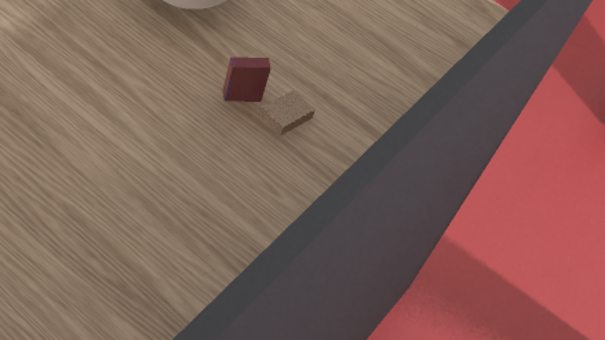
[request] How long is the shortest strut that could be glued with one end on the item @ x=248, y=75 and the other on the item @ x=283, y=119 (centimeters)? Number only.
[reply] 1.6
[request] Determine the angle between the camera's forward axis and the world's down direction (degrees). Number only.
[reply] 39
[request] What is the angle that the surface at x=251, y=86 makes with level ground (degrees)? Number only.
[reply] 90
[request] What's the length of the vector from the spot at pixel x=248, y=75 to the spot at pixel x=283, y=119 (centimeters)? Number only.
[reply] 7.2
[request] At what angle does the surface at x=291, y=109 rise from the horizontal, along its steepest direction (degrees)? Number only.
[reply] 0
